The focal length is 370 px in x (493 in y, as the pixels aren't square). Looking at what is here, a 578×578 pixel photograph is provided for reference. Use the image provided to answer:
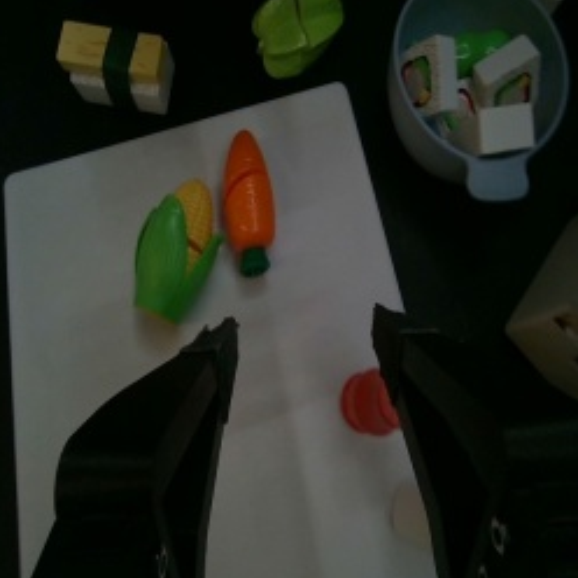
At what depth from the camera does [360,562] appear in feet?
0.760

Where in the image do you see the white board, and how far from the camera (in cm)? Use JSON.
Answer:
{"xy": [129, 339], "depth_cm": 25.1}

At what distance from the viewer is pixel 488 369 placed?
0.091 meters

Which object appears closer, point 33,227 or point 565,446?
point 565,446

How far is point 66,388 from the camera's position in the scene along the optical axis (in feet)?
0.804

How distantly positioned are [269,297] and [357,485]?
0.367 ft

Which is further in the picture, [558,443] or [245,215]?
[245,215]

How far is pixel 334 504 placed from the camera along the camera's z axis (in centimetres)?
23.8

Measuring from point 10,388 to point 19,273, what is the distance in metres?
0.060

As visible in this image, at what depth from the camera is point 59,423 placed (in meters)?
0.241

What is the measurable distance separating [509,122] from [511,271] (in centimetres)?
8.3

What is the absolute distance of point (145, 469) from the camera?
70 millimetres

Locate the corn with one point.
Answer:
(171,250)

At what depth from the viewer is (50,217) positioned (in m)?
0.269

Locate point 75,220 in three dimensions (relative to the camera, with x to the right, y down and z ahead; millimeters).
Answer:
(-158, -38, 269)

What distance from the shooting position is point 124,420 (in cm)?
8.0

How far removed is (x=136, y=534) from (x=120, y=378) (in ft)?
0.651

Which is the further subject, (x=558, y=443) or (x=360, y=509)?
(x=360, y=509)

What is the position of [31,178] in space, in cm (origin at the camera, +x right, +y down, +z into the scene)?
(-19.7, -6.3, 27.6)
